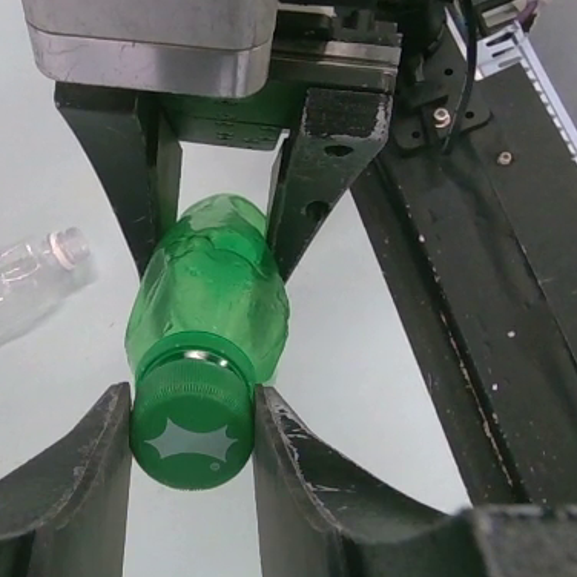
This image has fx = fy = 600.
[request] Robot self-check: advance 60 millimeters in gripper direction; still short of the green bottle?
[reply] Nope
[request] Give me the depth of the green cap. Report lengths in mm. No need to be exact.
[reply] 141 millimeters
